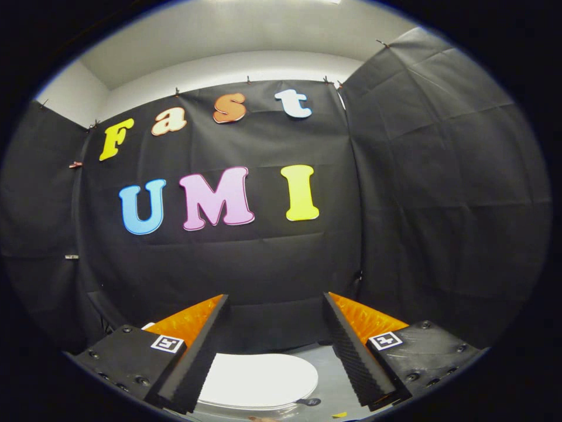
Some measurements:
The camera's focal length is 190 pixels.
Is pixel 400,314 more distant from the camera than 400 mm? Yes.
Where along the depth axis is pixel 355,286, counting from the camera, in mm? About 883 mm.
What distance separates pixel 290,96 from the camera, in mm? I'd say 960 mm.
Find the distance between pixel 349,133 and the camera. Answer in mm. I'd estimate 942 mm.
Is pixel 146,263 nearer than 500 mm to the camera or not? No.
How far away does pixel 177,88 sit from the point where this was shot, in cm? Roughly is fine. 94 cm.
